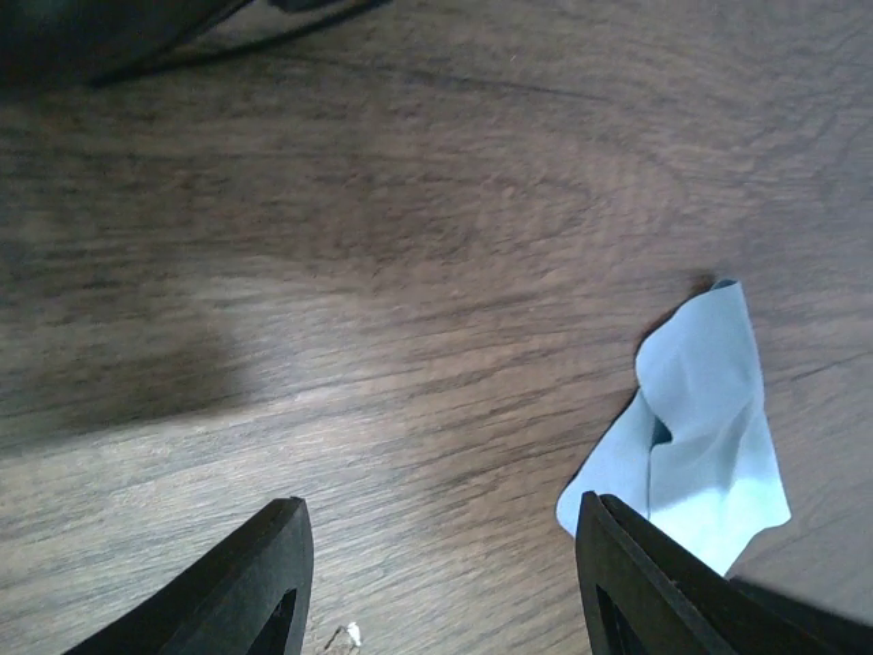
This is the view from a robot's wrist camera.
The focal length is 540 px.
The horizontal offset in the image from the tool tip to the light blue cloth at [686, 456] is 9 cm to the right.
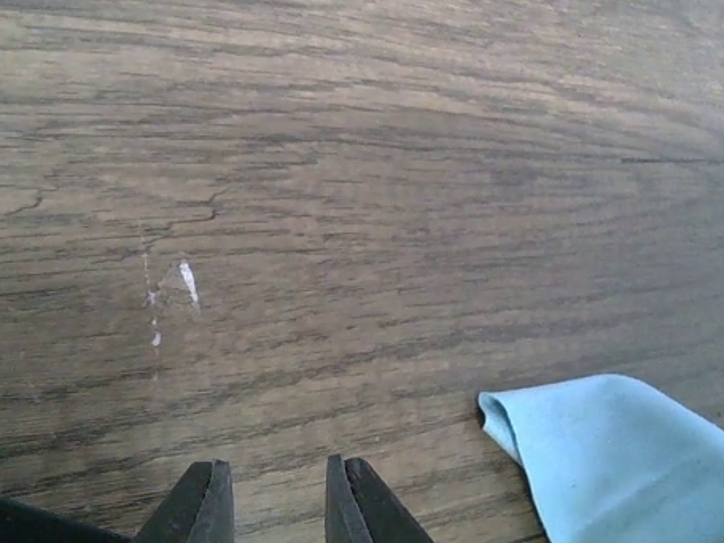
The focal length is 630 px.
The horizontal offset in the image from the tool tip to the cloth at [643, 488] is 11 cm to the right.
